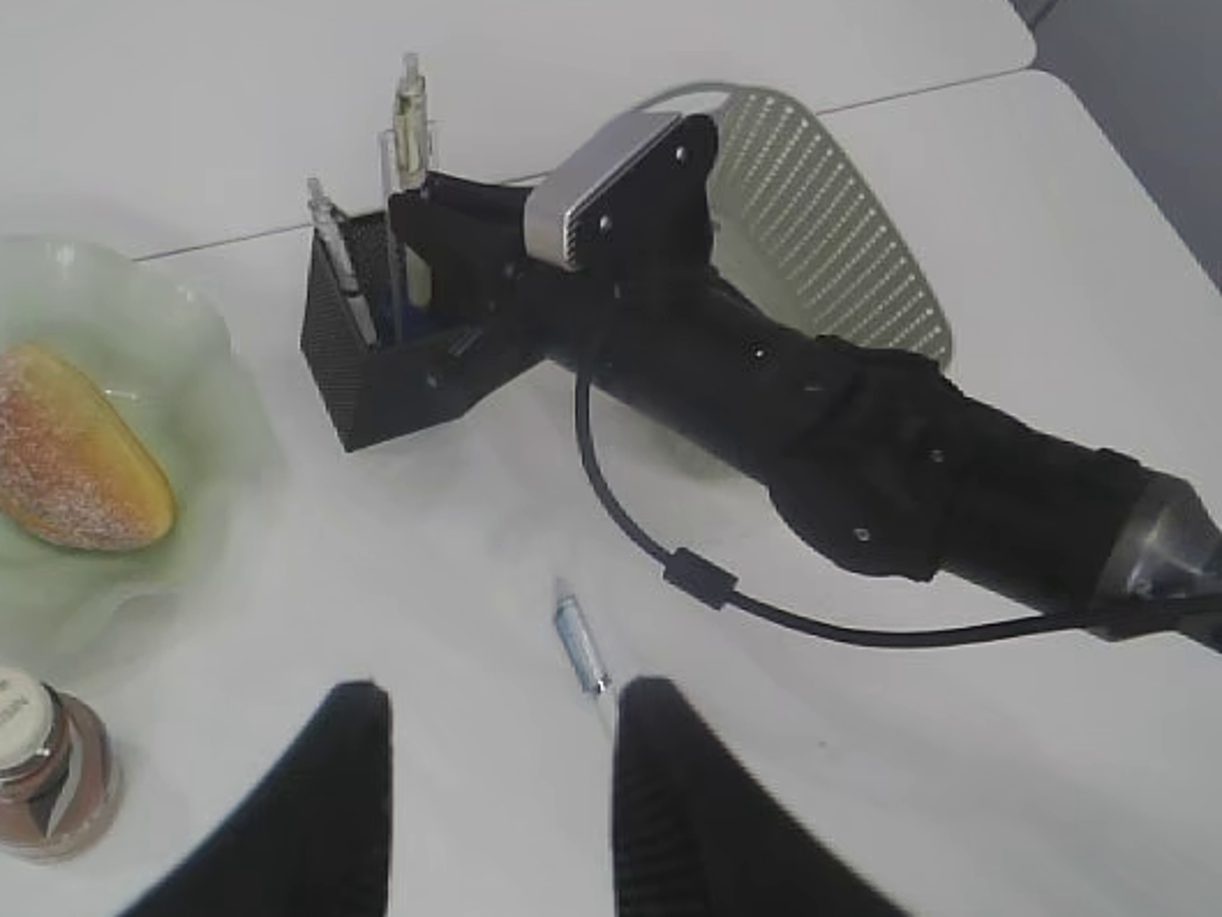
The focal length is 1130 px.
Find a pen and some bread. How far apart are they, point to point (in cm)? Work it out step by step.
Pen: at (322, 206), depth ≈ 52.9 cm
Bread: at (70, 472), depth ≈ 51.7 cm
Difference in the image plane ≈ 16.7 cm
Depth difference = 52.9 − 51.7 = 1.2 cm
Straight-line distance = √(difference in the image plane² + depth difference²) = √(16.7² + 1.2²) = 16.7 cm
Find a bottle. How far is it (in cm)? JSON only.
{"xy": [38, 779], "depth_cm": 39.9}
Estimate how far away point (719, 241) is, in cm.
74.0
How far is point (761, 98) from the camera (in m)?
0.678
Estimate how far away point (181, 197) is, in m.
0.675
